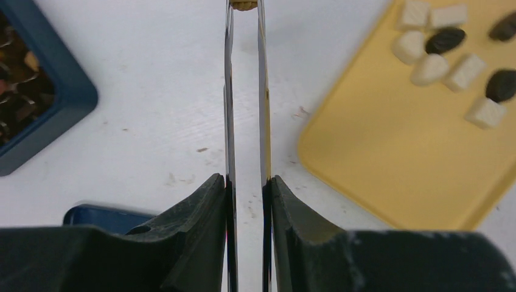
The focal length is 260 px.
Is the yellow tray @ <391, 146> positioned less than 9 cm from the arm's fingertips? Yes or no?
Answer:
no
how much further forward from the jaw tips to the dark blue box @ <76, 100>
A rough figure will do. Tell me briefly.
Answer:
Something like 13 cm.
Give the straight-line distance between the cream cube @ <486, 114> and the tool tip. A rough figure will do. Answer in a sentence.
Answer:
I'd put it at 28 cm.
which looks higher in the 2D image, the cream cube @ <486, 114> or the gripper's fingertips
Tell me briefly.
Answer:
The cream cube @ <486, 114> is higher in the 2D image.
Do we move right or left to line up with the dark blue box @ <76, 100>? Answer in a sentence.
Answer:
That's left.
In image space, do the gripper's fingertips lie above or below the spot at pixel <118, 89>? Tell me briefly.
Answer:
In the 2D image, the gripper's fingertips are below the spot at pixel <118, 89>.
